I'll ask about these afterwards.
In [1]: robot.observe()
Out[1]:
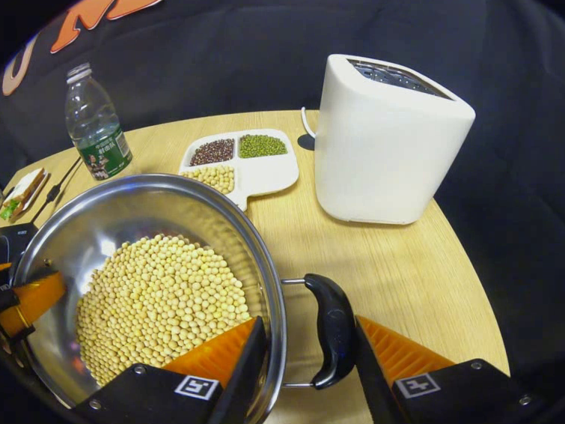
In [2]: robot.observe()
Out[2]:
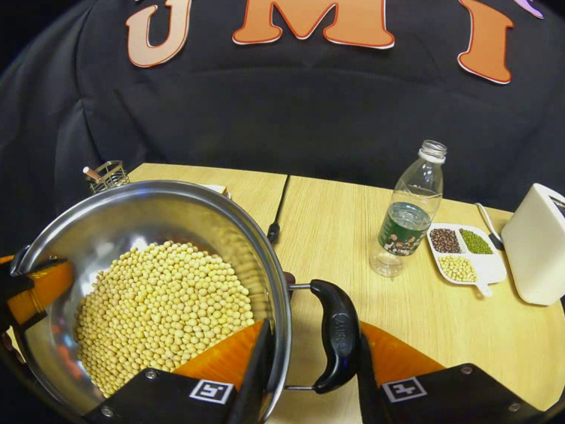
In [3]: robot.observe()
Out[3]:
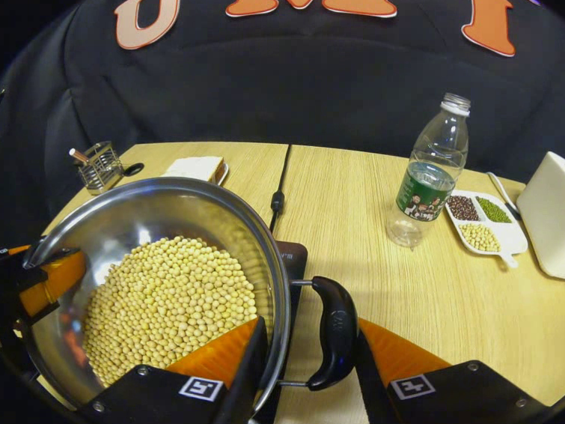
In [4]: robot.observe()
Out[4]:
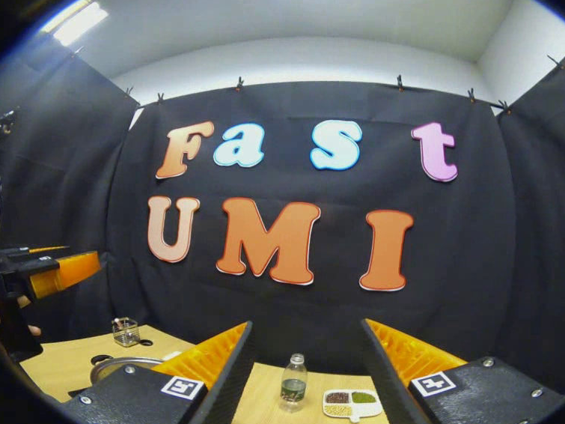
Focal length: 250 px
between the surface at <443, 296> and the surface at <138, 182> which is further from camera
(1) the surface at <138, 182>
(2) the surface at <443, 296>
1
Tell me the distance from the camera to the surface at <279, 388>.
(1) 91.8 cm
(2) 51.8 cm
2
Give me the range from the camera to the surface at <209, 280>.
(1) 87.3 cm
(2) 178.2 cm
1
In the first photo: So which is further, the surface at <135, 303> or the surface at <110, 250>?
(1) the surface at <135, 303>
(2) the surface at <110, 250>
2
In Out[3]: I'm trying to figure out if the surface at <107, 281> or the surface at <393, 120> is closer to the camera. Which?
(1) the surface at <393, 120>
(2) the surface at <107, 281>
2
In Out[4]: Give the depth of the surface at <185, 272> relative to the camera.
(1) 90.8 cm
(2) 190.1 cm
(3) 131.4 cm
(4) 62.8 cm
1
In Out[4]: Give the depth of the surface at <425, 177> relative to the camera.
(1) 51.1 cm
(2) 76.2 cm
2
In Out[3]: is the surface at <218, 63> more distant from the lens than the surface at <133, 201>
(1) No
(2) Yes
2
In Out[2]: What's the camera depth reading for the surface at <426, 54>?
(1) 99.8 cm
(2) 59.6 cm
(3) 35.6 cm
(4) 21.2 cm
3
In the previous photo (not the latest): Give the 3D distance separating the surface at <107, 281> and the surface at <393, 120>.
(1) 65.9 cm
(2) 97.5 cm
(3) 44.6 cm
1
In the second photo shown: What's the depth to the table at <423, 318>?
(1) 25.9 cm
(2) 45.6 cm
1
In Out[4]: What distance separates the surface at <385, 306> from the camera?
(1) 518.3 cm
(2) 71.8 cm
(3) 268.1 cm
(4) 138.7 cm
2
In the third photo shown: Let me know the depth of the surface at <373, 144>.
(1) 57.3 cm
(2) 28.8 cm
1
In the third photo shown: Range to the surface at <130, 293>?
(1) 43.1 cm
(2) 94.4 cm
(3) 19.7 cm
3
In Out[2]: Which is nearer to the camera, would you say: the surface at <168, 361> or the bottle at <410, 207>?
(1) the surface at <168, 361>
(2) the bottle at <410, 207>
1
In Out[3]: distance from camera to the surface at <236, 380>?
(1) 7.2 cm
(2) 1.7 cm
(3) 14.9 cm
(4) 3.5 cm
1
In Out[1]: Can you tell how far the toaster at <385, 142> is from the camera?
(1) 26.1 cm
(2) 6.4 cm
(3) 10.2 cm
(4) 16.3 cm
4
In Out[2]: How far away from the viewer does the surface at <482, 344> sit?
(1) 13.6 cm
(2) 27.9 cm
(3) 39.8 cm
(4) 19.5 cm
4
